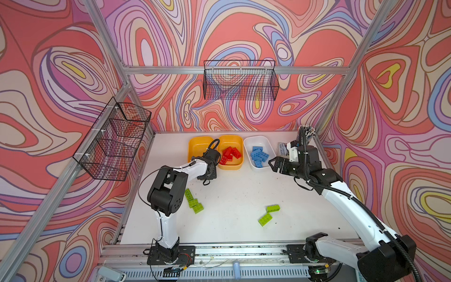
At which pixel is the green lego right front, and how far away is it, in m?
(264, 220), 0.833 m
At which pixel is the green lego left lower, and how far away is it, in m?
(198, 208), 0.868 m
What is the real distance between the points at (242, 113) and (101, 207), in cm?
93.7
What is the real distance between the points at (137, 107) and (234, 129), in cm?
66.0
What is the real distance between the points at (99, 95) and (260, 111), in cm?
88.8
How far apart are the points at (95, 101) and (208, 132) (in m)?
0.691
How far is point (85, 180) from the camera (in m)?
0.687
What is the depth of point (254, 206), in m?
0.896
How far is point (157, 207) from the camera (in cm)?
53.6
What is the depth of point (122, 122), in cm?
77.6
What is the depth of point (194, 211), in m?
0.858
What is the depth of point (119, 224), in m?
0.880
